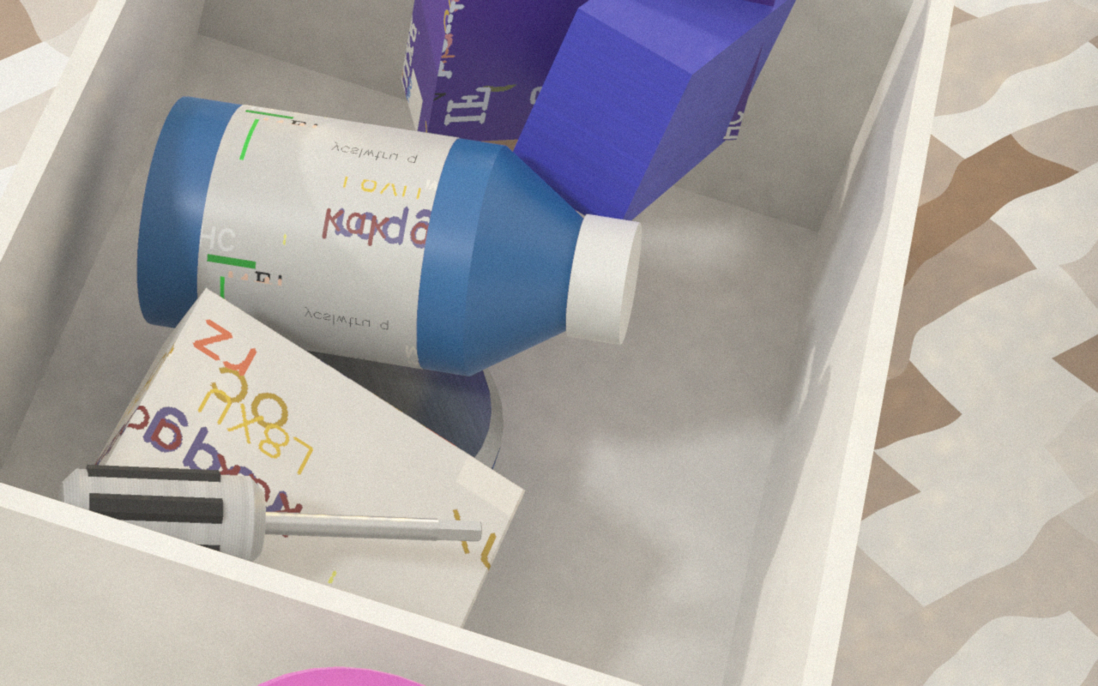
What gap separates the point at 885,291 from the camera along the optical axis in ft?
2.57

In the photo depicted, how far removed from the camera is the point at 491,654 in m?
0.68

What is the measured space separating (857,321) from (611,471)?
109 mm

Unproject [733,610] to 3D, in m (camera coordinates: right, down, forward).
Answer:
(0.047, 0.069, 0.862)

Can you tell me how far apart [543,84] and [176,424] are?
131 mm

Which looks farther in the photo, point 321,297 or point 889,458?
point 889,458

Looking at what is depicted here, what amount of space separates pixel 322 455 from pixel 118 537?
10.5 cm

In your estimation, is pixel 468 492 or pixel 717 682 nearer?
pixel 468 492

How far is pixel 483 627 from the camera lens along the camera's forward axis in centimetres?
83.8

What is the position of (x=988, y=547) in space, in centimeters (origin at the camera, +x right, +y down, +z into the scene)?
(11.8, 5.5, 90.4)

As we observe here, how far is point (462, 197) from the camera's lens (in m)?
0.79

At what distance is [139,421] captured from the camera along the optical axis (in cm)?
75.6

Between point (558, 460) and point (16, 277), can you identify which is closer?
point (16, 277)

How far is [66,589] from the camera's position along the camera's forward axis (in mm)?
688

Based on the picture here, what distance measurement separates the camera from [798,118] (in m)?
0.95

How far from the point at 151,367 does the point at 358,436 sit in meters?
0.05

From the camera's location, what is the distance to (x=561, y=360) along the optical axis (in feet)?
2.99
